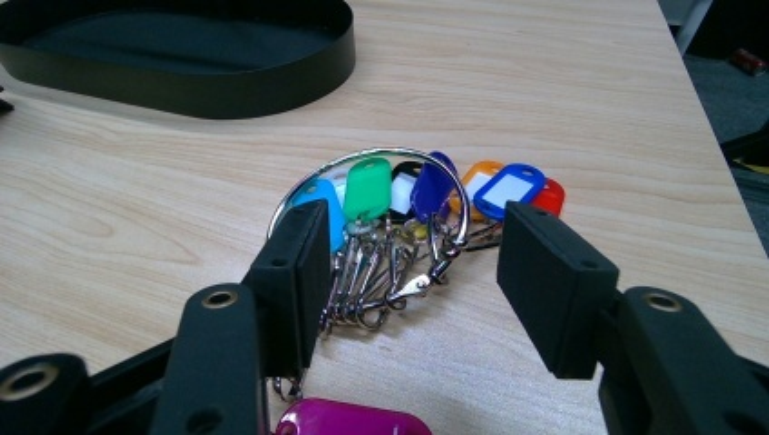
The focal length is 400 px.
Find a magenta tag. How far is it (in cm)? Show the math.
Position in the image: (350, 417)
Endpoints: (282, 415), (414, 415)
Size in pixels = 414 - 282 = 132 px
True size: about 3.9 cm
Depth = focal length * true size / size in pixels = 400 * 3.9 / 132 = 11.8 cm
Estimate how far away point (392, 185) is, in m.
0.184
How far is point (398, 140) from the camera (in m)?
0.226
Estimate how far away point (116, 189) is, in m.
0.202
